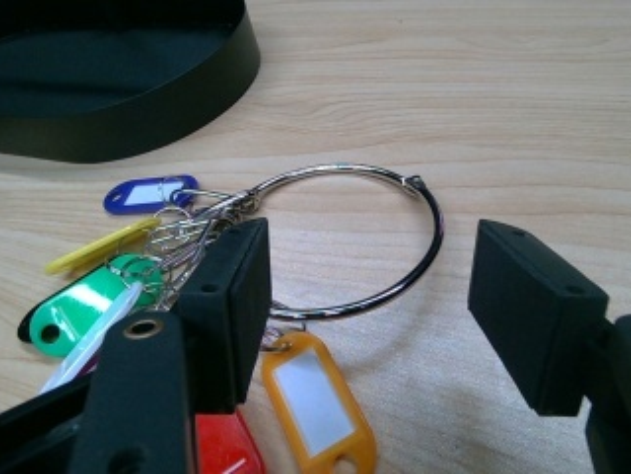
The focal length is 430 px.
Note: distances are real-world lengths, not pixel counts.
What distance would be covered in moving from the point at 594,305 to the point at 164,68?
0.290 metres

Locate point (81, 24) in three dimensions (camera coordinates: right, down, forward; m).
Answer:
(-0.190, -0.173, 0.357)

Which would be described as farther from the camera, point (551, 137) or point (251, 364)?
point (551, 137)

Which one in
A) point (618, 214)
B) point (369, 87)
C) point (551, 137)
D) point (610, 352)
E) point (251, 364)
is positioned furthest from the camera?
point (369, 87)

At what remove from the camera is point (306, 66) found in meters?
0.255

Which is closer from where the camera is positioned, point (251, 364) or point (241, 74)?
point (251, 364)

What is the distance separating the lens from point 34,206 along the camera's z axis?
21.7 cm

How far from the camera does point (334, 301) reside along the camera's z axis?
0.148 metres

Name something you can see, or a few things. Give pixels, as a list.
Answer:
- key ring (363, 237)

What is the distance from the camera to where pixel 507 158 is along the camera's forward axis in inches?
6.88

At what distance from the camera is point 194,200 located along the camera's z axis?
0.194 metres

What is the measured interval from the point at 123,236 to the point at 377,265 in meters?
0.099

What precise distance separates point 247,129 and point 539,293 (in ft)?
0.593

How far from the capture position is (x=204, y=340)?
0.075 metres

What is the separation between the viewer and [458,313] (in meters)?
0.136

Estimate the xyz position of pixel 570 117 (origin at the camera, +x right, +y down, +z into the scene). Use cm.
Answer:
(11.3, -5.3, 18.3)

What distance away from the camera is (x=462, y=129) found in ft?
0.630

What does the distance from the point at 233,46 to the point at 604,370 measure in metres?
0.225
